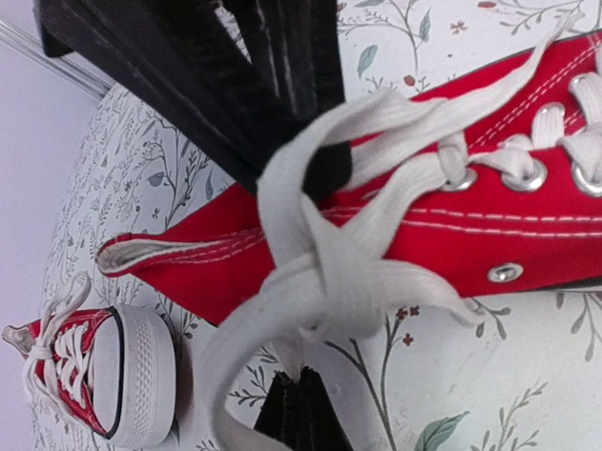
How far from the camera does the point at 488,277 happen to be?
0.201 feet

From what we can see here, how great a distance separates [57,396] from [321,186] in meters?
0.23

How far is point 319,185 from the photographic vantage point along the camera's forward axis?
6.1cm

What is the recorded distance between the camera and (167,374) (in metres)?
0.13

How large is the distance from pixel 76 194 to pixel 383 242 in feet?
1.70

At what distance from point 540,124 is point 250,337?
3.32 inches

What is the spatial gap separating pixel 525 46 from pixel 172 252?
17.0 cm

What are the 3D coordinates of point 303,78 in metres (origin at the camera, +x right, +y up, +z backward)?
(0.001, 0.029, -0.060)

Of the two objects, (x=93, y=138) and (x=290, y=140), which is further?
(x=93, y=138)

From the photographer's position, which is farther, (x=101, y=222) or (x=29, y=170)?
(x=29, y=170)

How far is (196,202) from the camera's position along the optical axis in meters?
0.21

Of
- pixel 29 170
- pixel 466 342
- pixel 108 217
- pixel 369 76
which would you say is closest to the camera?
pixel 466 342

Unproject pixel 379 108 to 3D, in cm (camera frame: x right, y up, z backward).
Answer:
(1.6, 2.4, -6.3)

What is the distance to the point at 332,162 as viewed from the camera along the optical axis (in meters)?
0.06

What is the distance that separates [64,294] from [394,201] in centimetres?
41.7

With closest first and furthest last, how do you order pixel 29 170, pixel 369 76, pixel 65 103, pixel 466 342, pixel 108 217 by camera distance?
pixel 466 342 < pixel 369 76 < pixel 108 217 < pixel 29 170 < pixel 65 103

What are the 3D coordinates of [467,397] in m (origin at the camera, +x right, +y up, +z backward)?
(0.054, -0.056, -0.087)

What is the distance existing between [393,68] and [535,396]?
15.8 centimetres

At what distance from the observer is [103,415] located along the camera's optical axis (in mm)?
126

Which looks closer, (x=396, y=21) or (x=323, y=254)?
(x=323, y=254)

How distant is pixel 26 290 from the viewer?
380 mm

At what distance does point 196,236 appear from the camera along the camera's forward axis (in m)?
0.11

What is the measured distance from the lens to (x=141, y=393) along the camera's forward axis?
0.12 meters
